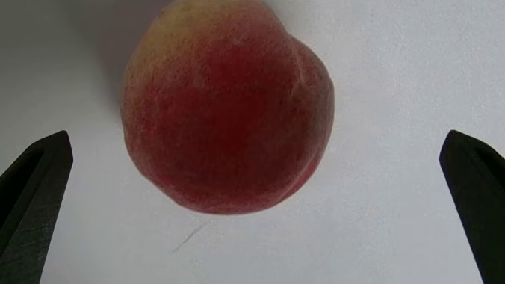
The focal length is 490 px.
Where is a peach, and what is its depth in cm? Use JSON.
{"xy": [225, 102], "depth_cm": 13.1}
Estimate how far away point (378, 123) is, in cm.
21.8
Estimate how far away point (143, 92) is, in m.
0.144
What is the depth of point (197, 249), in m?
0.233
